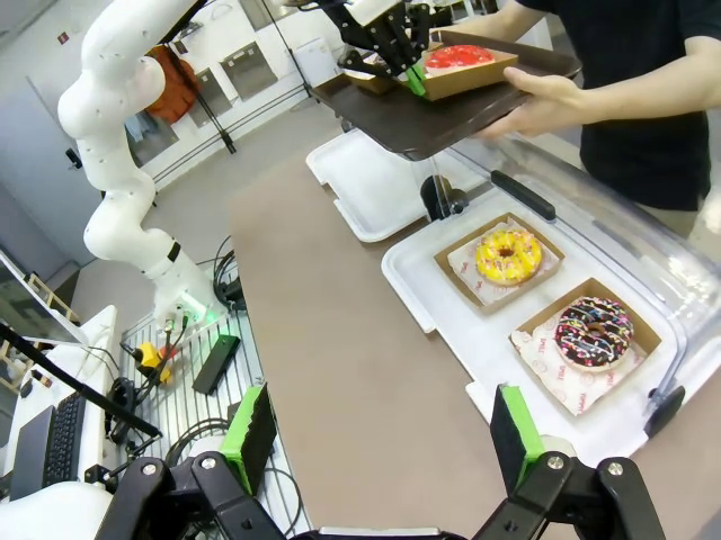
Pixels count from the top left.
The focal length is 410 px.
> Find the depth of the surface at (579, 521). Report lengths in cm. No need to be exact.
I'd say 8 cm.
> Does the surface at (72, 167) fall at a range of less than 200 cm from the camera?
No.
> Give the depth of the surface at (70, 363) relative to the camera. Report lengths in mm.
Estimated at 1005 mm.
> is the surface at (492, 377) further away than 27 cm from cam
Yes.
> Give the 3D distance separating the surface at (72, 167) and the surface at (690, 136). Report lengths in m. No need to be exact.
Roughly 4.18 m in a straight line.
